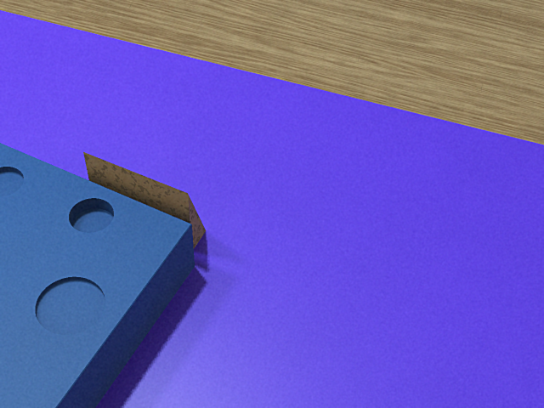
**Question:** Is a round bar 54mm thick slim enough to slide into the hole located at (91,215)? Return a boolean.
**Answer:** False

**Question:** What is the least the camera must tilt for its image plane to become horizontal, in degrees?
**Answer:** 40

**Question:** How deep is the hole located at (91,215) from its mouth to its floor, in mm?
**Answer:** 9

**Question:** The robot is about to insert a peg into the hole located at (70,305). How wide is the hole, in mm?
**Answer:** 37

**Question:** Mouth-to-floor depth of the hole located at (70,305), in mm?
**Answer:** 3

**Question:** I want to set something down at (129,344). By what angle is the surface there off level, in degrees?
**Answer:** 90

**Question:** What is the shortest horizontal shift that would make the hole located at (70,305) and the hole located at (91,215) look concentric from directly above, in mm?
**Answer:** 62

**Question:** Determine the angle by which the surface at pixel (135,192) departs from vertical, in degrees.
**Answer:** 0

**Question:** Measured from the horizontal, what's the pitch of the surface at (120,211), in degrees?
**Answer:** 0

